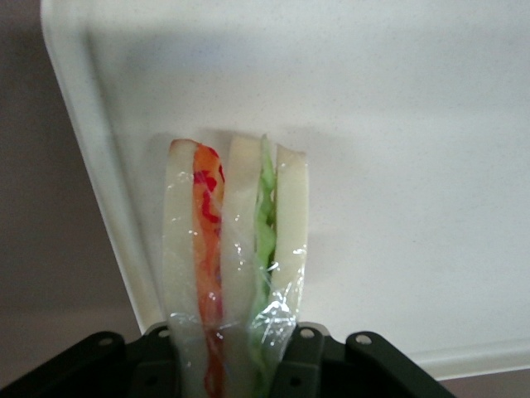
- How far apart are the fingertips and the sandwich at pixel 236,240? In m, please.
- 0.064m
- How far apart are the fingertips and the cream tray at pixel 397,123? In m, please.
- 0.118m
